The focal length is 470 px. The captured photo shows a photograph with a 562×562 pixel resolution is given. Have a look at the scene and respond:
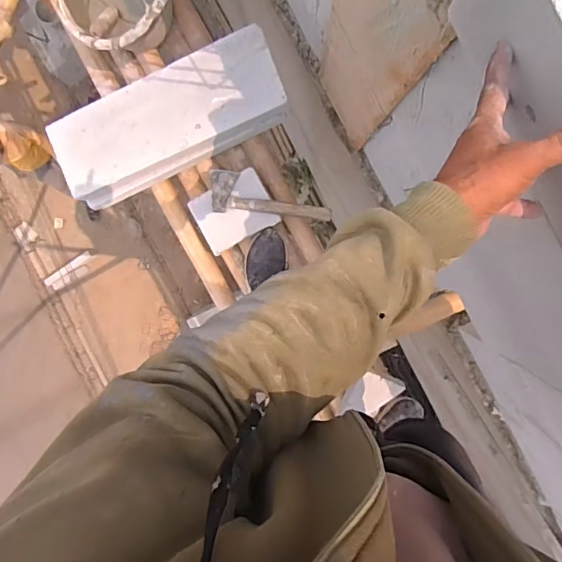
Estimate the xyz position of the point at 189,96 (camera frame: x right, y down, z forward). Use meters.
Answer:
(-0.229, -0.452, 1.146)

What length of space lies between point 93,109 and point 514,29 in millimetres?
1035

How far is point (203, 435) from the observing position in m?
0.25

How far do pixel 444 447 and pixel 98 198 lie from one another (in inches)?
40.25

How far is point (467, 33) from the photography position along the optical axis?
51.0 cm

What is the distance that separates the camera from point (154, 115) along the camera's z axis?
45.92 inches

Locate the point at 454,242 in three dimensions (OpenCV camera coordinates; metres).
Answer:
(0.133, -0.030, 0.380)

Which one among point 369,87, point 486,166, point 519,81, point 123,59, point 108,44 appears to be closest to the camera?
point 486,166

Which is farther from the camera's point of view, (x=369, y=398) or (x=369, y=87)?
(x=369, y=398)

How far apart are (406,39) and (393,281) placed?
0.50 meters

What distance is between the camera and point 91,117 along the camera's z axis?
45.89 inches

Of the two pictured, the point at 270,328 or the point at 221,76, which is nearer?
the point at 270,328

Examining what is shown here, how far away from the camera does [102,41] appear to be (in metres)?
1.12

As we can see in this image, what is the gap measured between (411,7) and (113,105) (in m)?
0.81

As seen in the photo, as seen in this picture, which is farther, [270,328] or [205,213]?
[205,213]

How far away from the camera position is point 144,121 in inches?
46.14

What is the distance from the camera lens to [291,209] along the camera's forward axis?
120.9 centimetres

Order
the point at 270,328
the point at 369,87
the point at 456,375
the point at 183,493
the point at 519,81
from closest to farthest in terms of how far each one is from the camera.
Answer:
the point at 183,493 → the point at 270,328 → the point at 519,81 → the point at 369,87 → the point at 456,375

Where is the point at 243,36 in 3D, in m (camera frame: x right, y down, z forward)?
(-0.095, -0.575, 1.111)

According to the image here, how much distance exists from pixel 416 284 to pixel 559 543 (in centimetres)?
156.3

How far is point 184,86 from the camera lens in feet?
3.75

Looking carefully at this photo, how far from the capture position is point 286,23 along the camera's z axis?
1.39m

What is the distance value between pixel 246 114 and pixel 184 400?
0.99 meters
